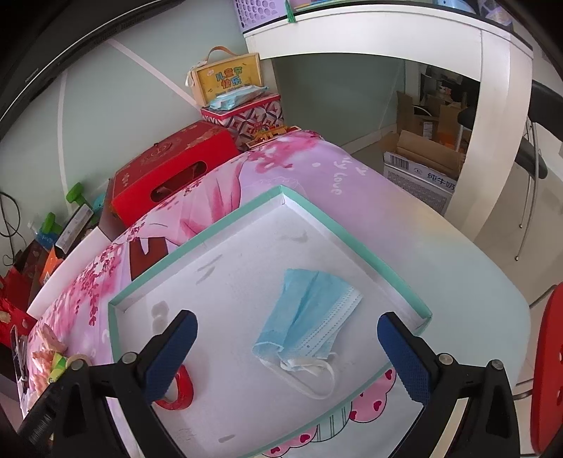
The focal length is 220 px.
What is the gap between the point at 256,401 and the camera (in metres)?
0.15

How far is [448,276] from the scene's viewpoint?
189 millimetres

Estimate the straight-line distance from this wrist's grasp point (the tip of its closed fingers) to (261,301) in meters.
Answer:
0.09

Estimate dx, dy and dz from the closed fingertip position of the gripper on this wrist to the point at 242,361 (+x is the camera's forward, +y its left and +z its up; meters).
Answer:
(0.050, 0.041, -0.069)

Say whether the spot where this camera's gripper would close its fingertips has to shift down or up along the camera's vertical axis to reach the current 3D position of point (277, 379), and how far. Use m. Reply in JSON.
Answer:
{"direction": "down", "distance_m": 0.078}

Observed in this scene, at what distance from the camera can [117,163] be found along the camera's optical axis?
1.661 feet

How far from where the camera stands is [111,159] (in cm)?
48.5

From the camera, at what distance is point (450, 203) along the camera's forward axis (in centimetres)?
32.3

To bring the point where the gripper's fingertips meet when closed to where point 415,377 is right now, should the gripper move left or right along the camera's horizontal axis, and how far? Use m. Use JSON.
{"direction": "right", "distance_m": 0.050}

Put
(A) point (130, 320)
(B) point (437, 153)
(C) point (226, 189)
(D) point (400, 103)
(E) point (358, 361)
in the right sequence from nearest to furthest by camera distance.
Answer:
(E) point (358, 361) → (A) point (130, 320) → (C) point (226, 189) → (B) point (437, 153) → (D) point (400, 103)

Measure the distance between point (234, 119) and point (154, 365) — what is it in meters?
0.59

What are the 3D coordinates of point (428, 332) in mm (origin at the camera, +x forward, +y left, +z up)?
(162, -137, -79)

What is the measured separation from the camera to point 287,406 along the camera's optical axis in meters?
0.15

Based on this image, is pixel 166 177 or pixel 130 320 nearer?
pixel 130 320

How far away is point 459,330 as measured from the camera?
0.15 m

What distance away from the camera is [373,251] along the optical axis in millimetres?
227

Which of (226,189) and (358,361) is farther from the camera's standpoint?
(226,189)

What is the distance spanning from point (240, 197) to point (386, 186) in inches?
8.76

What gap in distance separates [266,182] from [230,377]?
27.6cm

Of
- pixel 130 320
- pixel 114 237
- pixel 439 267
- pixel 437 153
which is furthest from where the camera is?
pixel 437 153

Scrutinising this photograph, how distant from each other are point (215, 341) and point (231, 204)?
0.662ft

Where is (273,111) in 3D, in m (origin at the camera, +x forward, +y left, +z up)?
(0.547, 0.034, 0.405)

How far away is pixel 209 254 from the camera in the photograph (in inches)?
10.41

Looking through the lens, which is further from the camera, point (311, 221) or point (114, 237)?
point (114, 237)

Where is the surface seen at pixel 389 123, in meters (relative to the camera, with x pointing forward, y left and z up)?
(1.192, -0.723, 0.871)

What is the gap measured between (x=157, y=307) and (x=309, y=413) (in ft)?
0.69

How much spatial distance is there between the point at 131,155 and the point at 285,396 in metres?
0.76
